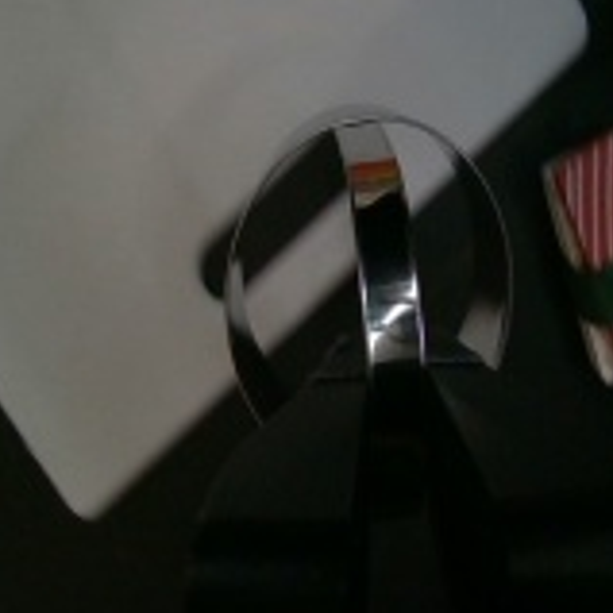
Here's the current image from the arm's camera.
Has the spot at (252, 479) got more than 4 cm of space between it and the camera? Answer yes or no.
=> Yes.
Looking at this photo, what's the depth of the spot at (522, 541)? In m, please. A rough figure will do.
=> 0.07 m.
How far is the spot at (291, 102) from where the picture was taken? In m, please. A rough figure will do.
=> 0.25 m.
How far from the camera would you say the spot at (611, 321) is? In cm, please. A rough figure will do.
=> 23 cm.
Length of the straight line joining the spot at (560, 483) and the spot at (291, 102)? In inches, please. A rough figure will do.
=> 8 in.
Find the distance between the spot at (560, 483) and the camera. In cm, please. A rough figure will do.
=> 7 cm.
